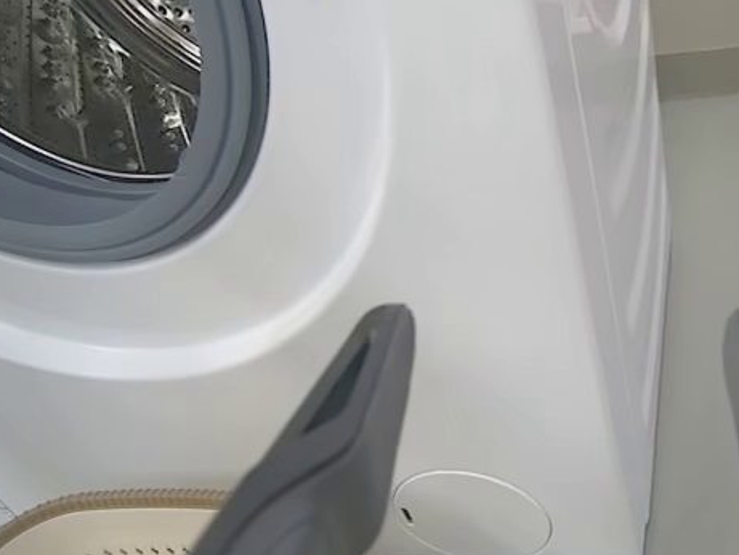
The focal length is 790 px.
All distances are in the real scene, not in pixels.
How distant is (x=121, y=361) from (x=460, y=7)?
13.17 inches

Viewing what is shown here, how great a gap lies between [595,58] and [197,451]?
36.0cm

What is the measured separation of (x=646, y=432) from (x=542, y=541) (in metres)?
0.105

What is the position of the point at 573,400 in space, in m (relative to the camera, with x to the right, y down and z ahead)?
(0.108, 0.066, 0.414)

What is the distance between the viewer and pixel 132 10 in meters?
0.637

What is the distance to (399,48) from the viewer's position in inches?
12.30

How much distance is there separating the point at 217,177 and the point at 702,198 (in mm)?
588

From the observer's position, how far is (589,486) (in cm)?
45.9

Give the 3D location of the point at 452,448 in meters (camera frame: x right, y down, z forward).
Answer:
(0.050, 0.099, 0.472)

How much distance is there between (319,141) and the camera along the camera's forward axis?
381mm

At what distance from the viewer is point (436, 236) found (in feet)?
1.213

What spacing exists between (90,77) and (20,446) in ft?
0.860

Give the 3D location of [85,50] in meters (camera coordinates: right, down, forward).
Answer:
(-0.197, -0.162, 0.594)

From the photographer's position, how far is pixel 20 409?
1.922 feet

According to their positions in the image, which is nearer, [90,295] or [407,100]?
[407,100]

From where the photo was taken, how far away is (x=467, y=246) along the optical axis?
36.8 centimetres

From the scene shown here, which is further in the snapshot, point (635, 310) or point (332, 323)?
point (635, 310)

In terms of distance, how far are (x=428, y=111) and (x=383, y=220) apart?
0.214ft

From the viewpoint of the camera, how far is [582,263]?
0.355m

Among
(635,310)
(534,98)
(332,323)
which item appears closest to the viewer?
(534,98)

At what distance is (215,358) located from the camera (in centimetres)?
49.0

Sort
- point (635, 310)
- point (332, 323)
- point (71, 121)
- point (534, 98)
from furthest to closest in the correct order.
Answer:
point (71, 121) → point (635, 310) → point (332, 323) → point (534, 98)

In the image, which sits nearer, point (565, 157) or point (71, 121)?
point (565, 157)
